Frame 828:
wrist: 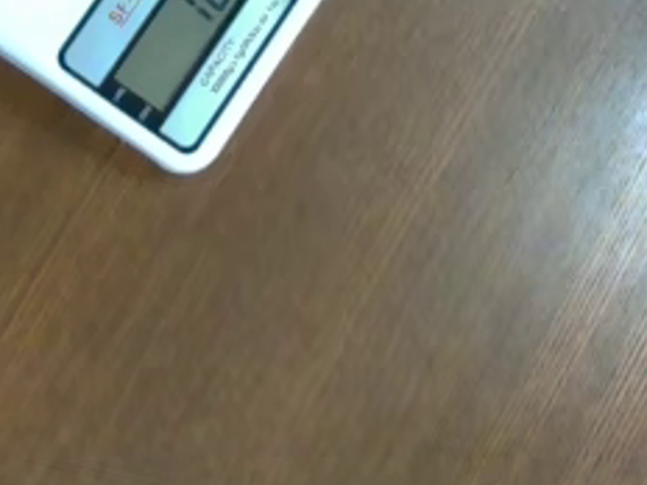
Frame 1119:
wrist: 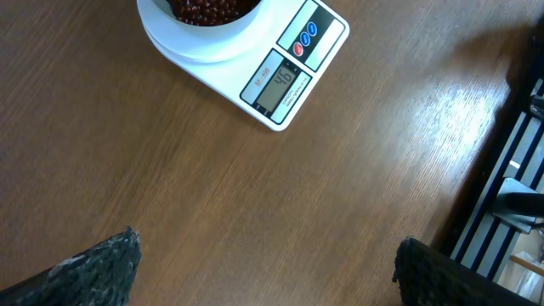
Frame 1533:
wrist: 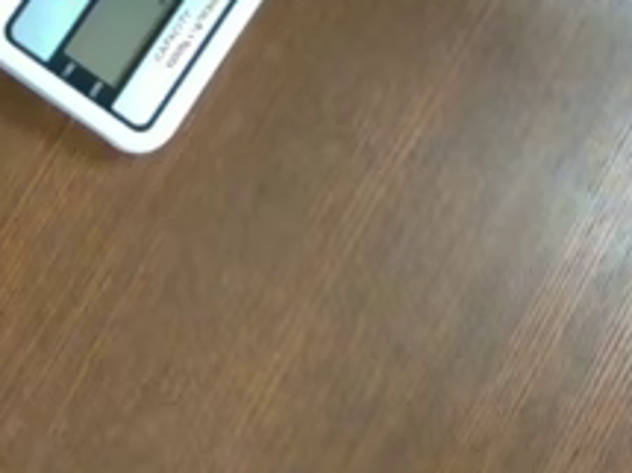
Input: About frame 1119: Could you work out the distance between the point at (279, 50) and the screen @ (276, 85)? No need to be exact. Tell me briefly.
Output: Best guess: 4 cm.
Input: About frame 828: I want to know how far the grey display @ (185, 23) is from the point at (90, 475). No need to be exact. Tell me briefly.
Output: They're about 16 cm apart.
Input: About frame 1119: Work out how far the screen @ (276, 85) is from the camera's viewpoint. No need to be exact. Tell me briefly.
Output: It's roughly 31 cm from the lens.
